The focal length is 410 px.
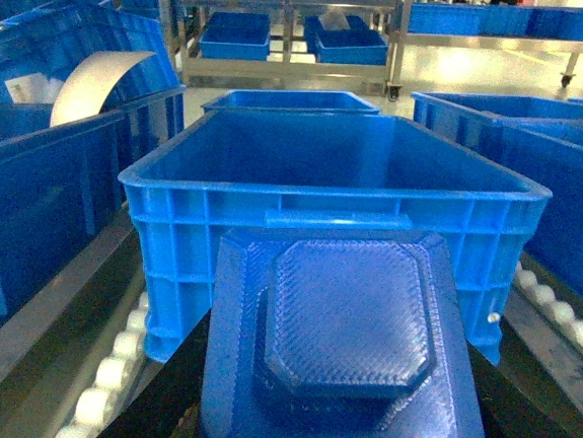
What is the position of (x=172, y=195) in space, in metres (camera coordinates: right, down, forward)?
(-0.082, -0.017, 0.285)

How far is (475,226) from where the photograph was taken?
29.8 cm

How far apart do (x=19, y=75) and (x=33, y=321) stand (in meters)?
0.507

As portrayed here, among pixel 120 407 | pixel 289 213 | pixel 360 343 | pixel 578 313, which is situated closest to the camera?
pixel 360 343

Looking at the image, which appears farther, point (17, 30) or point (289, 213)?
point (17, 30)

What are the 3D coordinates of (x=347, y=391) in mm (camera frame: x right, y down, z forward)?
(8, 25, 58)

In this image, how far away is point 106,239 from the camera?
0.535 m

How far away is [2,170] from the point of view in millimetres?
378

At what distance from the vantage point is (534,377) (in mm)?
352

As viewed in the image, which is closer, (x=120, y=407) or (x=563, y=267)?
(x=120, y=407)

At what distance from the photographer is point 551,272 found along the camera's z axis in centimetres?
53.2

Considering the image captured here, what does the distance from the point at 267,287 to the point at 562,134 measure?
75.1cm

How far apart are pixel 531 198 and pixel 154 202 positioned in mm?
266

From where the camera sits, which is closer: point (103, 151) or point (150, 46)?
point (103, 151)

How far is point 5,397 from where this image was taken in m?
0.313

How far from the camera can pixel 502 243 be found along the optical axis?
308mm

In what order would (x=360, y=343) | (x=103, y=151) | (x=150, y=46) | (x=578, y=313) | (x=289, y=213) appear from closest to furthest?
(x=360, y=343) → (x=289, y=213) → (x=578, y=313) → (x=103, y=151) → (x=150, y=46)

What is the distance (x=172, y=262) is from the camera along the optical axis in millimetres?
303

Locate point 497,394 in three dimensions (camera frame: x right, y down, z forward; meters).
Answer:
(0.033, 0.028, 0.064)

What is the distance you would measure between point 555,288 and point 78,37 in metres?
0.796

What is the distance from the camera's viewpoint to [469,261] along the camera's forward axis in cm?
31.2

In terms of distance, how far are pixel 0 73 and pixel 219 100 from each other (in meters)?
0.381
